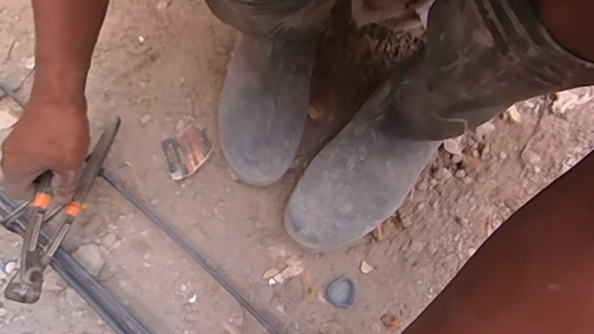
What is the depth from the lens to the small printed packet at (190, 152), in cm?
54.5
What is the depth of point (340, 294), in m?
0.490
